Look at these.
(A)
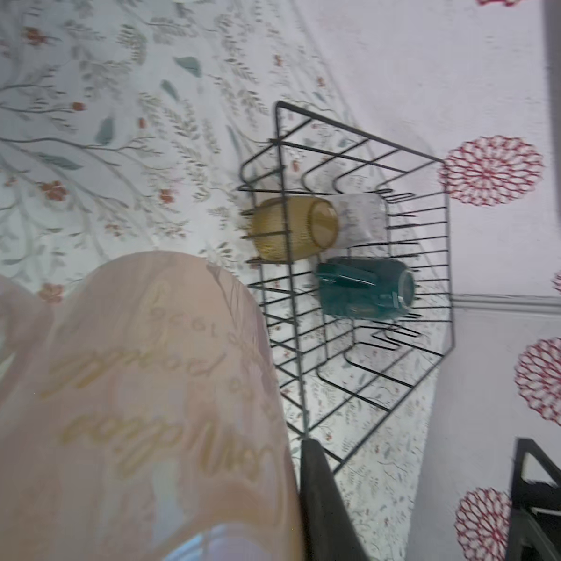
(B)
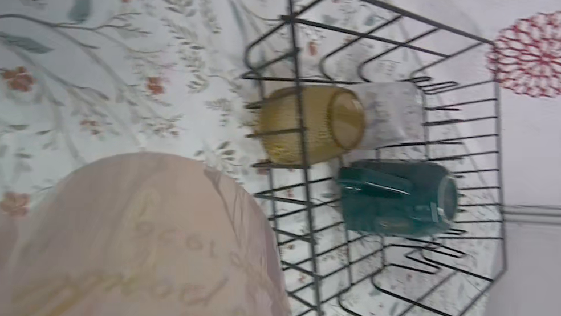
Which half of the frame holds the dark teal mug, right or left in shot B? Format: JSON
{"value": "right"}
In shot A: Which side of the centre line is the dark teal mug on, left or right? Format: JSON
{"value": "right"}
